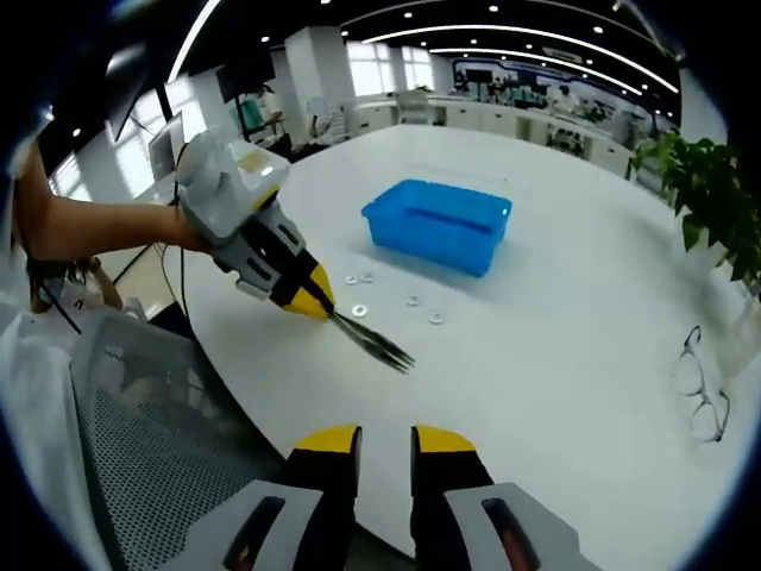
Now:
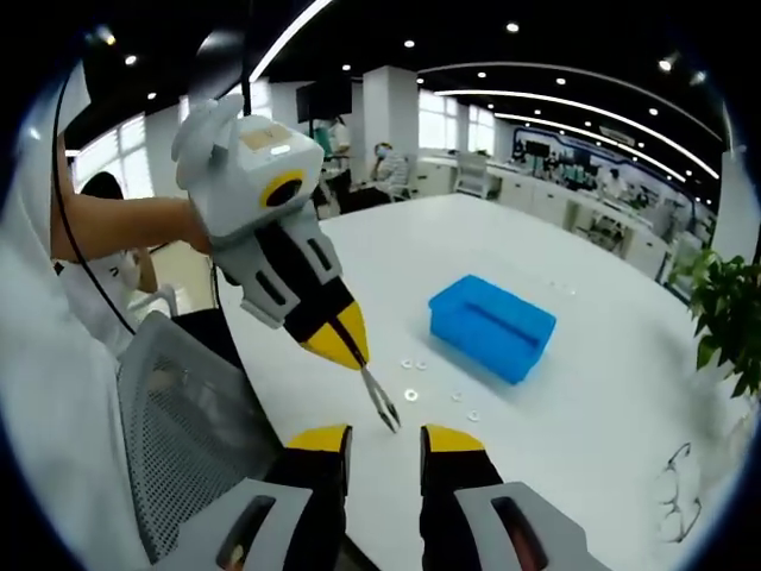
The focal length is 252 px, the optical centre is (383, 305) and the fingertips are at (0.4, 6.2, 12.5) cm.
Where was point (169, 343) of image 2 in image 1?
[114, 329]
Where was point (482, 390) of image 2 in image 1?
[441, 290]
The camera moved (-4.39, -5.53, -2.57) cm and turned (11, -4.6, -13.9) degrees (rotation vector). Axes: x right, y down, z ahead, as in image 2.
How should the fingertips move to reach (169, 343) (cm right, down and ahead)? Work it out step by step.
Same point in image 1: (114, 329)
Lens distortion: too large to triangulate
Depth ≈ 20.3 cm
Right of the camera ≈ -23.8 cm
Down from the camera ≈ 4.2 cm
From the fingertips = (right, down, depth) - fingertips = (-23.8, 4.2, 20.3) - (0.4, 6.2, 12.5) = (-24.2, -2.0, 7.8) cm
Between the fingers? no
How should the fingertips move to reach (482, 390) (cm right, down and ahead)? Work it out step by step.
Same point in image 1: (441, 290)
Lens distortion: too large to triangulate
Depth ≈ 28.4 cm
Right of the camera ≈ 12.3 cm
Down from the camera ≈ 10.6 cm
From the fingertips = (right, down, depth) - fingertips = (12.3, 10.6, 28.4) - (0.4, 6.2, 12.5) = (11.9, 4.4, 15.9) cm
Between the fingers? no
